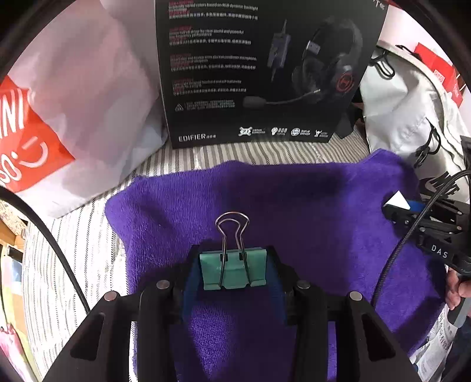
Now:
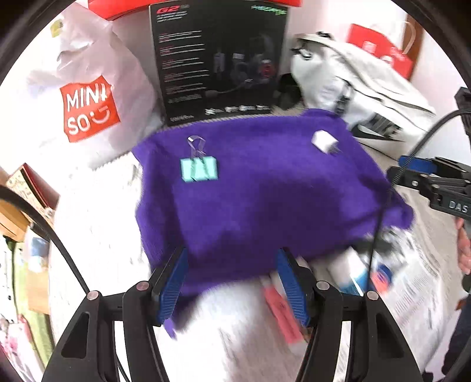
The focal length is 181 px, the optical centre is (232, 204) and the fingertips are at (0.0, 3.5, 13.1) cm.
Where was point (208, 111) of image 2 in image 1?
[243, 130]
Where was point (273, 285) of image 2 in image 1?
out of view
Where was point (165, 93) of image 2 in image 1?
[170, 92]
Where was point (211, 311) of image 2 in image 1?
out of view
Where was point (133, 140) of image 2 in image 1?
[112, 176]
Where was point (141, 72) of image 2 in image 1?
[124, 48]
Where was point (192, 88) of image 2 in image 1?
[222, 88]
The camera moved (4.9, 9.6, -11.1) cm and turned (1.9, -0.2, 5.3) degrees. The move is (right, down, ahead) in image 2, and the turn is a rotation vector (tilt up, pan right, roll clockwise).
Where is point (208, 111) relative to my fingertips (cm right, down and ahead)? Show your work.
Same point in image 1: (243, 130)
Lens distortion: too large to triangulate
Estimated depth ~ 29.7 cm
Right of the camera ~ -4.3 cm
Down from the camera ~ -17.0 cm
From the fingertips = (right, down, depth) - fingertips = (-4.3, -17.0, 29.7) - (0.0, 3.5, 13.1) = (-4.3, -20.5, 16.6) cm
If I closed now, would that point be between the fingertips? no
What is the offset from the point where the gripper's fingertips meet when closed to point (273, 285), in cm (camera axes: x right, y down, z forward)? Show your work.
Same point in image 1: out of view, so can't triangulate
Estimated depth ~ 15.8 cm
Right of the camera ~ 3.9 cm
Down from the camera ~ 7.8 cm
From the fingertips = (right, down, depth) - fingertips = (3.9, 7.8, 15.8) - (0.0, 3.5, 13.1) = (3.9, 4.3, 2.7) cm
If I closed now, would that point be between the fingertips? no
